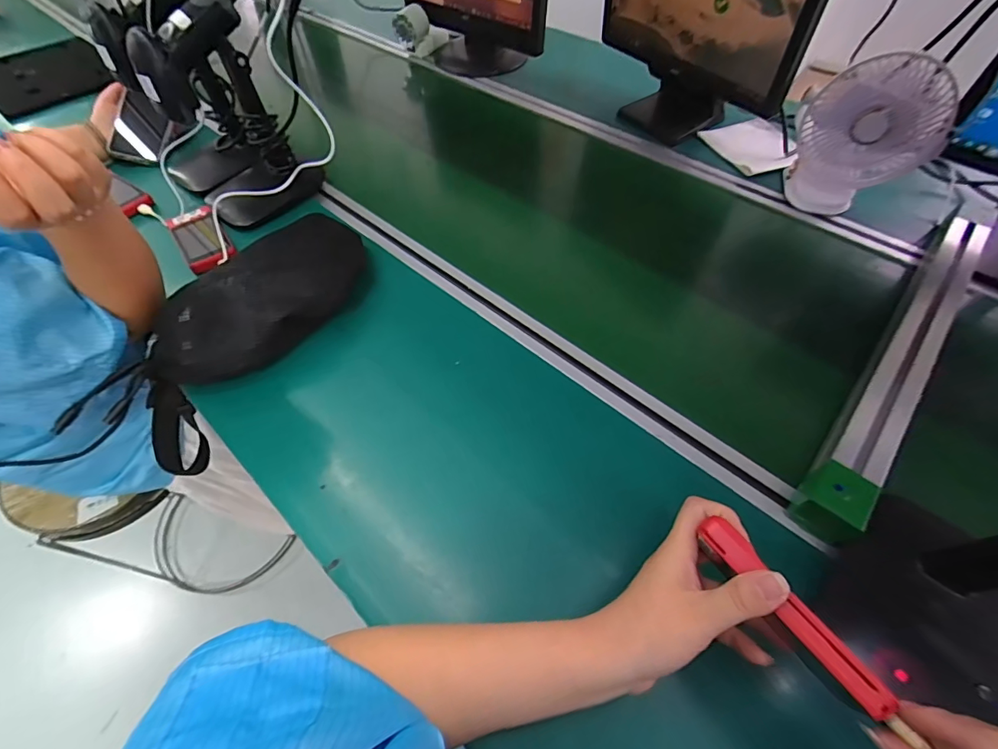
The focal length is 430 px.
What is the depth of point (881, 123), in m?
0.533
